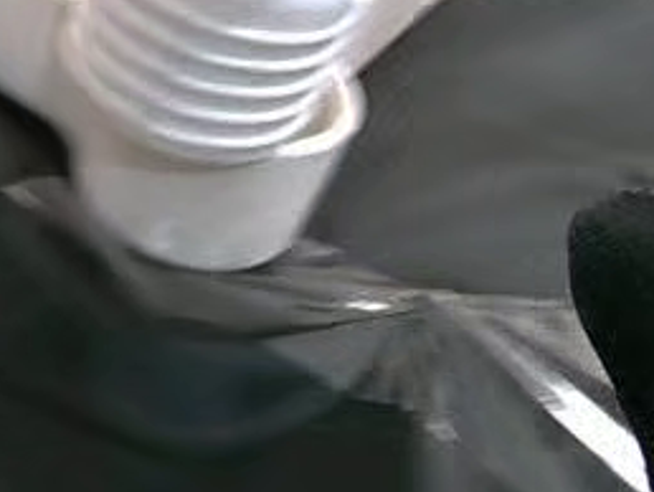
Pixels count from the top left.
- the point at (62, 434) depth estimate: 19.9 cm
- relative depth the point at (472, 303) wrt the point at (112, 409): 5.9 cm
- depth to the point at (307, 300): 24.7 cm
- the point at (305, 229) depth estimate: 26.8 cm
- the point at (239, 254)/the point at (72, 483) closer to camera: the point at (72, 483)
